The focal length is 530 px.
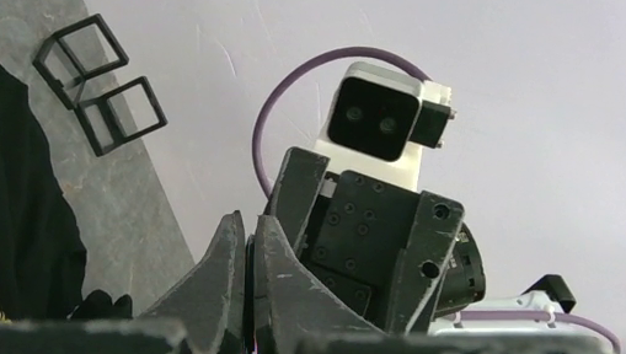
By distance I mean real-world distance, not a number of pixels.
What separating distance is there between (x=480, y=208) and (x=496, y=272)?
0.101m

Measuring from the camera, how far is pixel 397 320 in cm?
22.5

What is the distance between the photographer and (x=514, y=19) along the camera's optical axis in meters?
0.771

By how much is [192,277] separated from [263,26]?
72.6 centimetres

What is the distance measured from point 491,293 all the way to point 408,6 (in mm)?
444

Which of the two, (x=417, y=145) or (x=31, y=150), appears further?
(x=31, y=150)

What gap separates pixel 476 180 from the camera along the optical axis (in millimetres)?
811

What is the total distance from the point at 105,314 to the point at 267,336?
0.408 metres

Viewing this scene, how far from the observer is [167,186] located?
2.690 ft

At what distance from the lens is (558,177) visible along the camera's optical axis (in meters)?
0.808

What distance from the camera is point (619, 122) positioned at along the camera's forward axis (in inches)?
31.17

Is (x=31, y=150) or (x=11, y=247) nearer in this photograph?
(x=11, y=247)

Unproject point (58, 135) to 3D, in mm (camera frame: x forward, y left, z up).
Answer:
(554, 278, 45)

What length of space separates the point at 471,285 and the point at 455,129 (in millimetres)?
495

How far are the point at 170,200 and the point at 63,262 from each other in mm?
362

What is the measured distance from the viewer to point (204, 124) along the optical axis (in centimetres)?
80.6

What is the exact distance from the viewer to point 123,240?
2.009ft

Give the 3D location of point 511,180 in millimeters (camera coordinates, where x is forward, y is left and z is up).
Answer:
(810, -287, -4)

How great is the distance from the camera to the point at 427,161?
0.807 m

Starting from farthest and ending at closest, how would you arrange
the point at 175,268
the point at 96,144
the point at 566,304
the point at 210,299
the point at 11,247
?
the point at 175,268 → the point at 96,144 → the point at 566,304 → the point at 11,247 → the point at 210,299

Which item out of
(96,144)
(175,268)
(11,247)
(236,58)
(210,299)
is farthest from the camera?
(236,58)

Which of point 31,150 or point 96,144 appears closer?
point 31,150

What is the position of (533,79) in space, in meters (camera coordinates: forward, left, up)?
(0.785, -0.310, 0.140)
